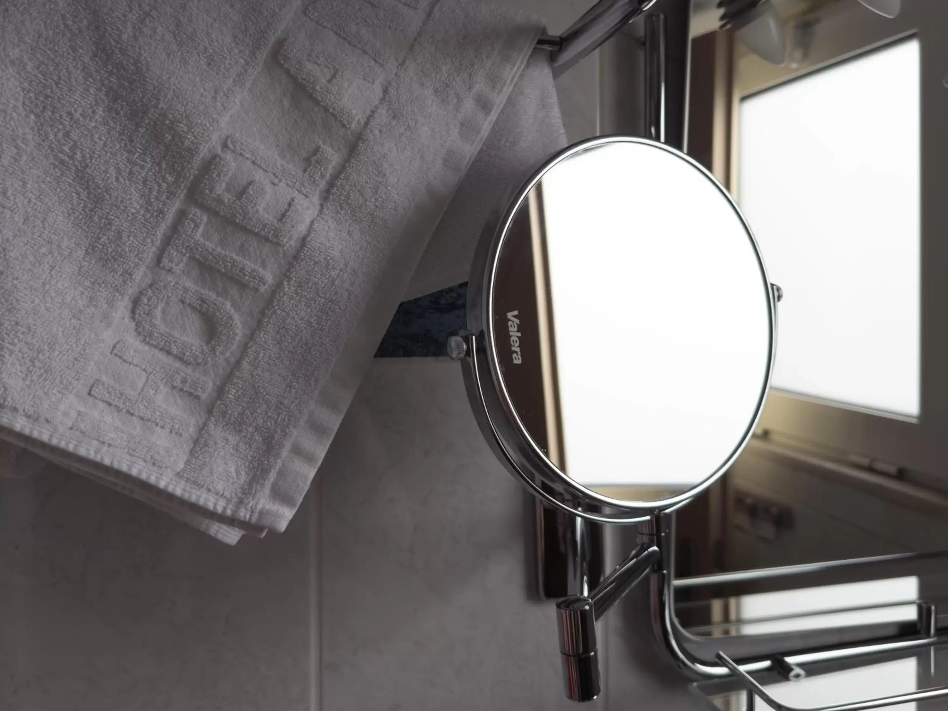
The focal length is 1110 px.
camera-nearest of point (448,430) and the chrome mirror frame: the chrome mirror frame
point (349,156) vs point (810,301) farther: point (810,301)
the round magnifying mirror at pixel (622,327) camera distance: 58 cm
